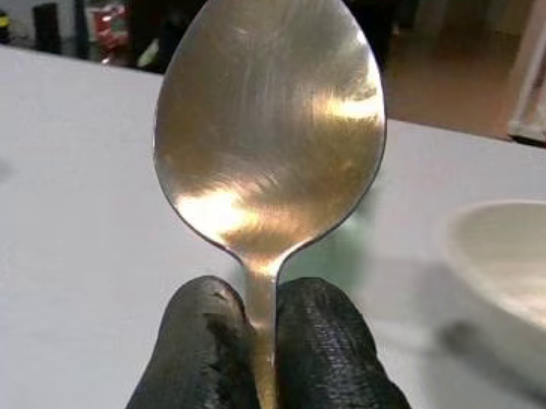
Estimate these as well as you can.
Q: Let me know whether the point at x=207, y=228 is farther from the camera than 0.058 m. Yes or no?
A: yes
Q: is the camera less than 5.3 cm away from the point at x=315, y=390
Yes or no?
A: no
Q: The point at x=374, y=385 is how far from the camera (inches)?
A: 2.7 in
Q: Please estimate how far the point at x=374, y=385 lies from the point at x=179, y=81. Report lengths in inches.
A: 2.9 in
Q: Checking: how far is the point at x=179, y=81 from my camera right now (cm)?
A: 12.0 cm
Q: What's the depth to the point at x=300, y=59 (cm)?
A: 11.8 cm
